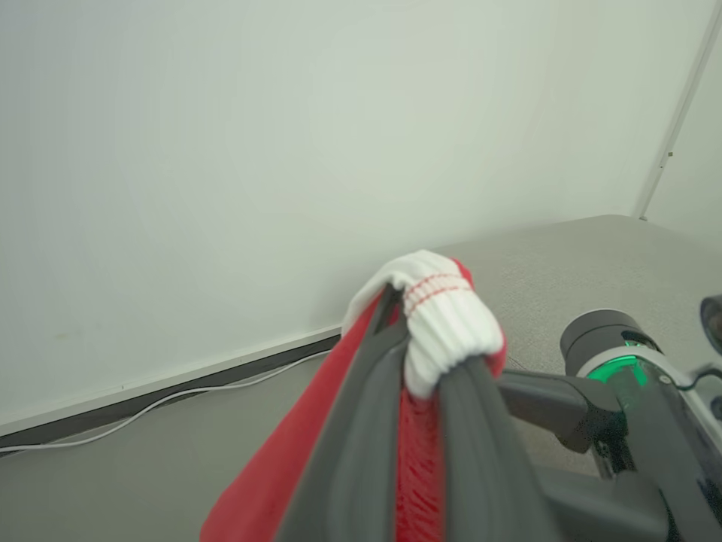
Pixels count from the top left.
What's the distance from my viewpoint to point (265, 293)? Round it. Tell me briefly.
About 0.76 meters.
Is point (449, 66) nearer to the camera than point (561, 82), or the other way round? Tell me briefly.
Looks like point (449, 66).
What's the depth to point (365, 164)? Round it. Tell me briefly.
Roughly 0.72 meters from the viewpoint.
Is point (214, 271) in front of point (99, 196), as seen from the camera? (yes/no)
no
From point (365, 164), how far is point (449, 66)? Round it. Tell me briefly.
0.25 meters
